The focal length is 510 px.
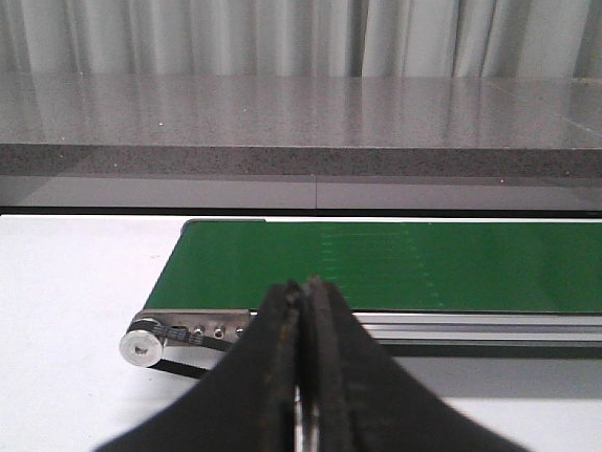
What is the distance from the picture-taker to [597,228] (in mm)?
479

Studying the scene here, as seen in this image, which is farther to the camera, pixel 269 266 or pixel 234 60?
pixel 234 60

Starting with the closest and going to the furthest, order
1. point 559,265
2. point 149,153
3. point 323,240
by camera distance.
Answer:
point 559,265 → point 323,240 → point 149,153

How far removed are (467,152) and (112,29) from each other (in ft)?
3.056

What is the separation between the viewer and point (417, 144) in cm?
65.7

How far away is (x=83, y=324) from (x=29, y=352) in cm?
4.8

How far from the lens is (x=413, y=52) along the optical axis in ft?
3.912

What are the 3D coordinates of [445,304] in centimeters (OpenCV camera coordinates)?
(10.0, 5.5, 36.3)

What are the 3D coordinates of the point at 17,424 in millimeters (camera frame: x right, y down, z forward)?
(-191, 133, 357)

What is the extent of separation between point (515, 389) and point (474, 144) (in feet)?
1.173

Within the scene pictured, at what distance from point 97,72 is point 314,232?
0.982 metres

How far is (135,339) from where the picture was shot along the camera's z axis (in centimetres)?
33.4

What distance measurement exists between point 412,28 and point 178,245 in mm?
912

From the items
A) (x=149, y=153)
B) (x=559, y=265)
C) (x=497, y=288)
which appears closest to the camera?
(x=497, y=288)

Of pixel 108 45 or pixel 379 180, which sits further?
pixel 108 45

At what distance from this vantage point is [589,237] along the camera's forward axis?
462mm

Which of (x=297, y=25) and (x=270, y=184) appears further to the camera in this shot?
(x=297, y=25)

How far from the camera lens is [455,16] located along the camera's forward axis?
1.137 metres

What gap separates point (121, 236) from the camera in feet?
2.045

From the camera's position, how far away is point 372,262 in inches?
16.61

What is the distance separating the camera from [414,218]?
0.673m

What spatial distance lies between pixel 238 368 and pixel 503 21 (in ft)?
4.128

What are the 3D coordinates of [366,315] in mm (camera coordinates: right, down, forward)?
(45, 61, 355)
